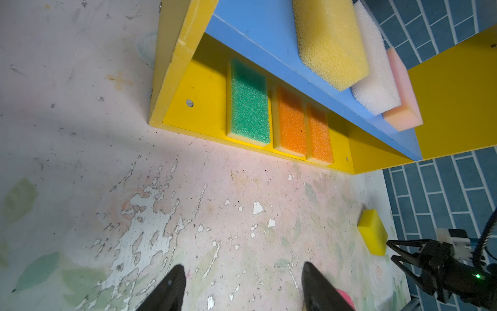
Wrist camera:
Which side, right or left, should the arm veer to avoid clipping the pale pink block at pixel column 402, row 117?
left

Which way should the gripper drift, left or right, to bump into the pale pink block at pixel column 402, row 117?
right

